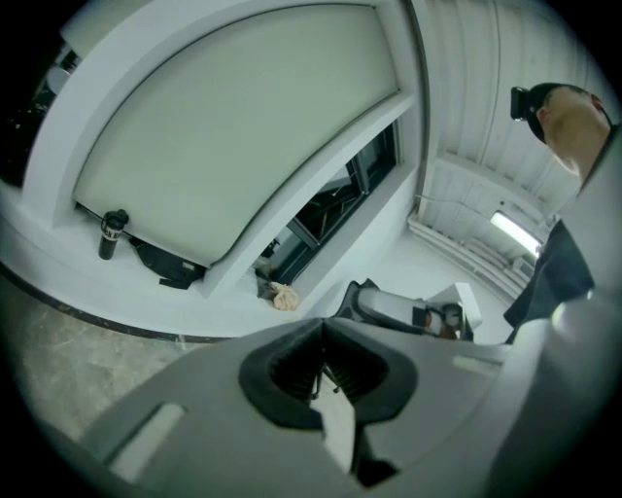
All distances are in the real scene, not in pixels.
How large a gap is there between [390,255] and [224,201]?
103.58 inches

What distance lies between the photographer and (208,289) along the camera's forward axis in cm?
63.3

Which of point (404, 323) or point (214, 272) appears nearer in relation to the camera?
point (404, 323)

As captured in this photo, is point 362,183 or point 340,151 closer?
point 340,151

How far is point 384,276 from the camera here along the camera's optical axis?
2.386m

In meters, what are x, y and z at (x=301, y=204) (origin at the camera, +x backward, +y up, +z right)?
(-0.698, 0.204, -0.066)

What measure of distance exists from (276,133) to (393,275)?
2.556 metres

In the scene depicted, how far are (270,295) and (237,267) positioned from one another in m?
0.545

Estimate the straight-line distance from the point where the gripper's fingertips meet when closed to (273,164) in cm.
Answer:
68.0

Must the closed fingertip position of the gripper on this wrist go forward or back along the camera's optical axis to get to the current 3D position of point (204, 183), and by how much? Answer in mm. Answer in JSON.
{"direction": "forward", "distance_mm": 352}

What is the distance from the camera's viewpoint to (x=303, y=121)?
0.566 meters

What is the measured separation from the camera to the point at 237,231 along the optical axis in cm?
65.1

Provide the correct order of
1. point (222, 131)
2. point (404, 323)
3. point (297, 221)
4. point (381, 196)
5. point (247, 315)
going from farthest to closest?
point (381, 196)
point (297, 221)
point (247, 315)
point (222, 131)
point (404, 323)

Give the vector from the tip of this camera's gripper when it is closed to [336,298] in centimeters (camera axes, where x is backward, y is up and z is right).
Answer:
(-174.9, -63.3, 27.5)

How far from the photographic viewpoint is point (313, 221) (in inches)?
60.19

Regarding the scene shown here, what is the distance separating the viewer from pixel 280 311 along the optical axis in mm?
1120

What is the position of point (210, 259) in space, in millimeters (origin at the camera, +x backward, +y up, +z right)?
(-623, -63, -511)

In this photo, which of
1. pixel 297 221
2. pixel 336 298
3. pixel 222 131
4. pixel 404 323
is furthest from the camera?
pixel 336 298

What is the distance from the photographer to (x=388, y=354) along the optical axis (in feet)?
0.182

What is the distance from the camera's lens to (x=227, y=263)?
0.642m

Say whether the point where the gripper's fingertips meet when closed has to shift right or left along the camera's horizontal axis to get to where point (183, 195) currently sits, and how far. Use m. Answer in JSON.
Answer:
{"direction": "left", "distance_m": 0.511}

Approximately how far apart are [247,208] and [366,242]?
48.74 inches

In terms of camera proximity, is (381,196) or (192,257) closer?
(192,257)

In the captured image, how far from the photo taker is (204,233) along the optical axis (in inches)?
21.82

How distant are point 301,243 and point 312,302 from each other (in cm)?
60.5

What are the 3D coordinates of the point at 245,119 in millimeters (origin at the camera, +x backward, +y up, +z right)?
(-427, 492, -270)

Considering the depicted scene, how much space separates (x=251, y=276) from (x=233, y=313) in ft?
0.970
